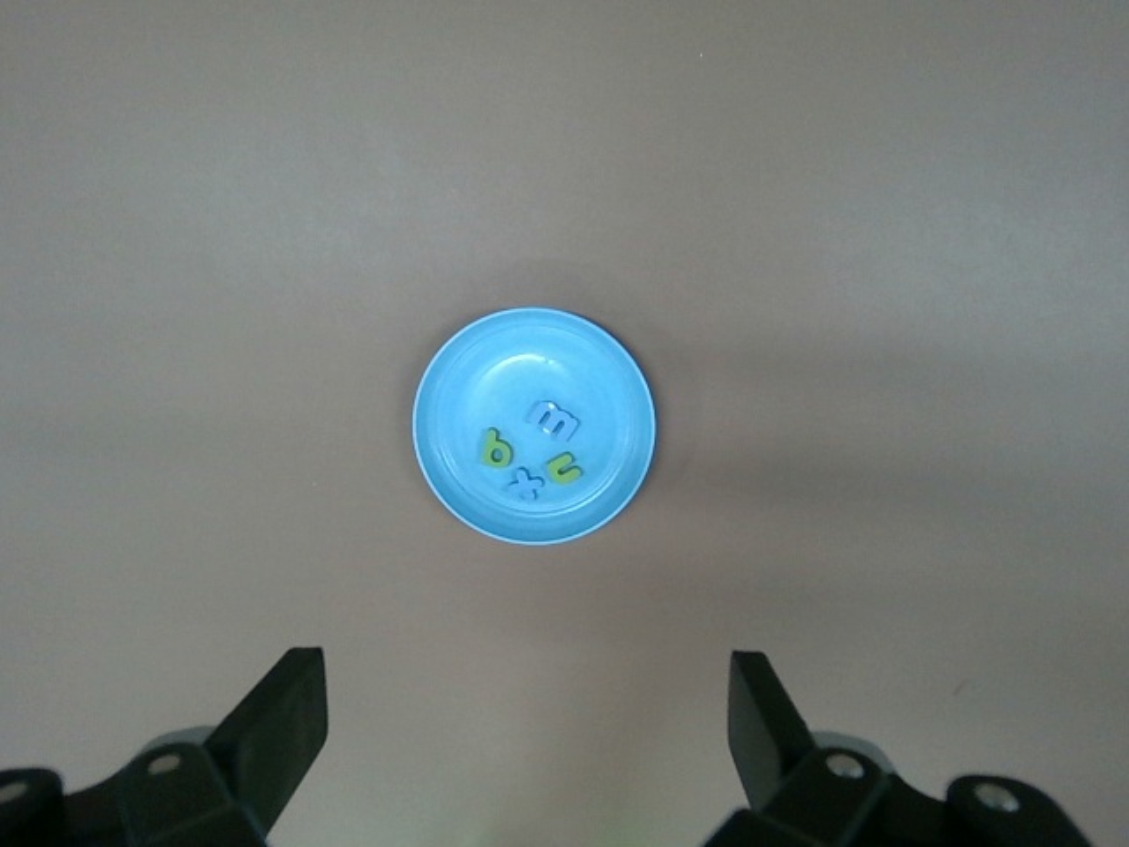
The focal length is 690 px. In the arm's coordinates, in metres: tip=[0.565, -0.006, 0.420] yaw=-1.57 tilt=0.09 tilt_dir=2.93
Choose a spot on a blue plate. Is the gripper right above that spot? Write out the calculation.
Blue plate: pixel (535, 410)
Spot straight below the gripper: (567, 415)
Error right in the picture ≈ -0.027 m
Error up in the picture ≈ 0.006 m
Picture right, in the arm's axes = (cos(yaw), sin(yaw)) = (cos(-1.57), sin(-1.57)) = (0.001, -1.000)
Picture up, in the arm's axes = (-sin(yaw), cos(yaw)) = (1.000, 0.001)
Move = error right × picture right + error up × picture up = -0.027 × (0.001, -1.000) + 0.006 × (1.000, 0.001) = (0.006, 0.027) m
New position = tip + move = (0.565, -0.006) + (0.006, 0.027) = (0.571, 0.021) m
Length of the move = √(0.006² + 0.027²) = 0.028 m
Lined up (within 0.02 m)? 0.028 ≥ 0.02, so no
